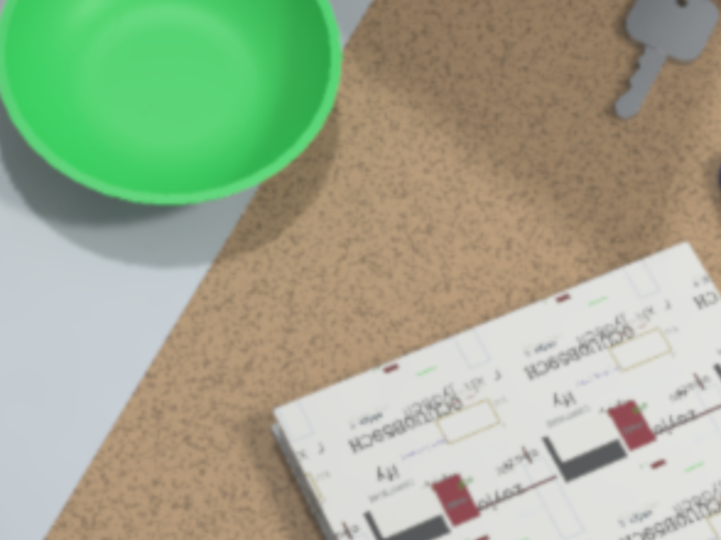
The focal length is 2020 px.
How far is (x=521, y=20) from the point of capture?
629mm

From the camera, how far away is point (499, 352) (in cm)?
56.5

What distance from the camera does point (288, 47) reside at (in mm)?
605

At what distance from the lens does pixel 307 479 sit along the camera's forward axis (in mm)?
543

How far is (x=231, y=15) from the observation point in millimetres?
613
